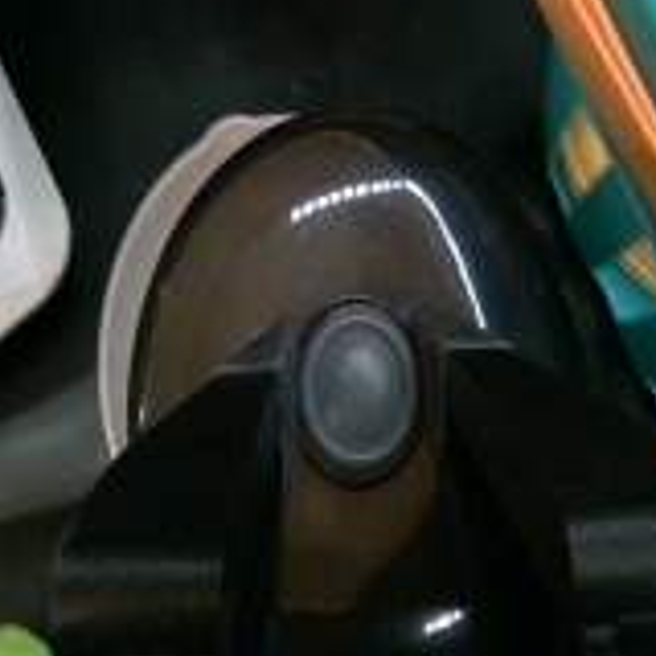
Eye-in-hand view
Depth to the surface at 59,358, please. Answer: 0.240 metres
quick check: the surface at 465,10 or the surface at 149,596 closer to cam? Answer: The surface at 149,596
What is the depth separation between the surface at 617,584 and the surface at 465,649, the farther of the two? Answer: 0.056 metres
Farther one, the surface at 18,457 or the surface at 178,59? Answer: The surface at 178,59
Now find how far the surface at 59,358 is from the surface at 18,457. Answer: 0.030 metres
